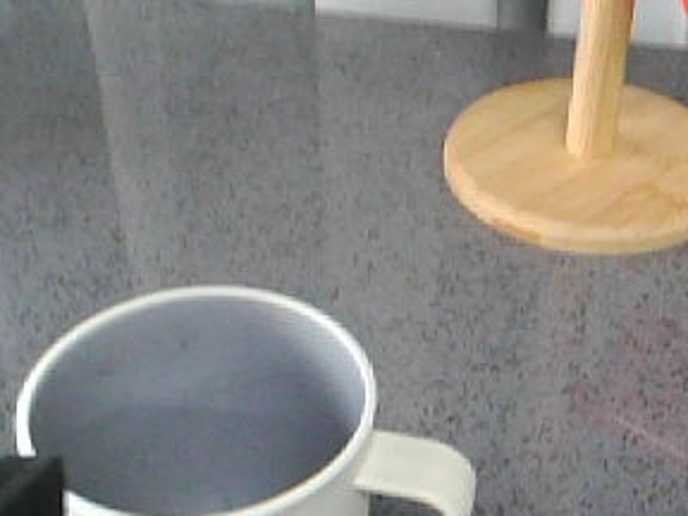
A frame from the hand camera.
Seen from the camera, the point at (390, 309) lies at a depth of 46.0cm.
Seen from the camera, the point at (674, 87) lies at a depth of 59.4cm.
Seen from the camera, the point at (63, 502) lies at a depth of 11.5cm.
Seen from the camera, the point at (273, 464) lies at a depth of 34.7cm.
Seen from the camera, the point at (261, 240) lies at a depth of 49.7cm.
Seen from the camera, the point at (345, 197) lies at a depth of 52.2cm.
